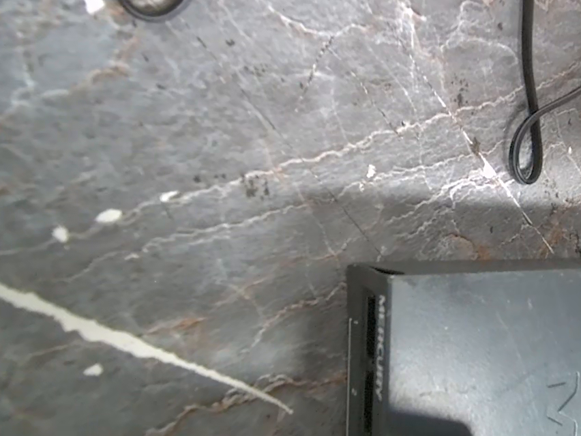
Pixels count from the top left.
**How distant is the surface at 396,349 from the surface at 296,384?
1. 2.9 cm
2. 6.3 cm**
1

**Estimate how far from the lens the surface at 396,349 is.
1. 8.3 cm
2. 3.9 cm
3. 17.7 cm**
1

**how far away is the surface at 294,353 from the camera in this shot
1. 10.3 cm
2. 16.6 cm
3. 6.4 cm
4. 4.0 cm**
1

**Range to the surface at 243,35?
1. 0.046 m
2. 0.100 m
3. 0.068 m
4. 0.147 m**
2

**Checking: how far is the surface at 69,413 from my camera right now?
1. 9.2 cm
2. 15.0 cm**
1

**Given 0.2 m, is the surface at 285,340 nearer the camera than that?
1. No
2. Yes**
2

